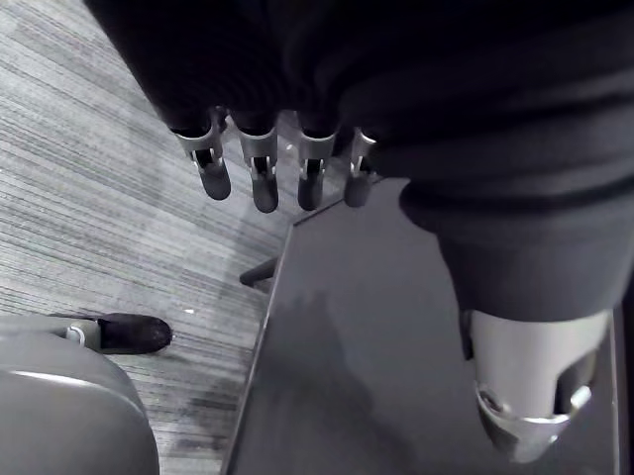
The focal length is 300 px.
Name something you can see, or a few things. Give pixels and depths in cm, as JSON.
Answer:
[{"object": "wood-grain floor", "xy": [88, 198], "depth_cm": 51.1}]

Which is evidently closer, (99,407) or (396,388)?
(99,407)

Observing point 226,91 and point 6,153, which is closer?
point 226,91

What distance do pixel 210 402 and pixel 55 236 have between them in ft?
1.280

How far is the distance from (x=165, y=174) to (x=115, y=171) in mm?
81

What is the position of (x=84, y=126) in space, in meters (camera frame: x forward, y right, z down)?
(0.525, -0.422, -0.211)

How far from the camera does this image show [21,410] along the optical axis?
118 mm

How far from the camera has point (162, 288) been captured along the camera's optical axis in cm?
55.1

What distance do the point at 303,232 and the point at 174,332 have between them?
0.351 meters

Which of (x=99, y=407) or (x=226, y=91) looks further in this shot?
(x=99, y=407)

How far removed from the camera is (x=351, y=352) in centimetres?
25.1

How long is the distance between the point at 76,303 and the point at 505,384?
24.01 inches

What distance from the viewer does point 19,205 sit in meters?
0.462

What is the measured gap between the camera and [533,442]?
0.071 m

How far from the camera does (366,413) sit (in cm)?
22.1

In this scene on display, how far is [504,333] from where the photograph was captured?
0.198ft

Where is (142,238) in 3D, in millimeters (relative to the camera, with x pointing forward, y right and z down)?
(545, -332, -13)

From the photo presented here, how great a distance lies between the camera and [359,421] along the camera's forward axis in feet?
0.735
